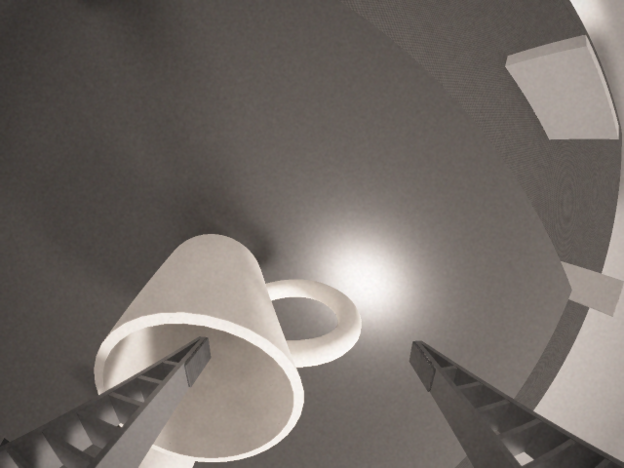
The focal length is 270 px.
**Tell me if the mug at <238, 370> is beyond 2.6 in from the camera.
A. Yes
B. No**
A.

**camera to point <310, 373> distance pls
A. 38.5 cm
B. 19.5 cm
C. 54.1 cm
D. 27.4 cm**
B.

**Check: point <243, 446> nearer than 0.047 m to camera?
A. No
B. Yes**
A.

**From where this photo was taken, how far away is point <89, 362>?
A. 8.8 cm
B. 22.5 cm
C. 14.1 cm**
C.

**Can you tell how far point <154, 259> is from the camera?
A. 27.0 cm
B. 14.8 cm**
B.

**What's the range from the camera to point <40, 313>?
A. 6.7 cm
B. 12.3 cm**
B.

